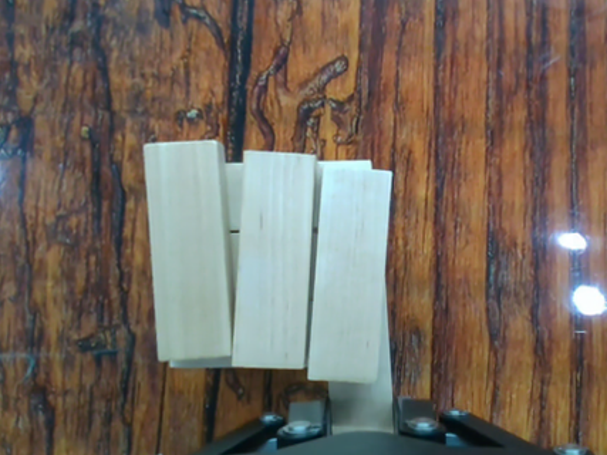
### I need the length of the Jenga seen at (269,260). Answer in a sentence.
My estimate is 75 mm.

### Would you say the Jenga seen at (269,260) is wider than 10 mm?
yes

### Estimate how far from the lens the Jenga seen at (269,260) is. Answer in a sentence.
Its depth is about 224 mm.

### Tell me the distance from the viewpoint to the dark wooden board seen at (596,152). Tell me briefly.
Maybe 322 mm.

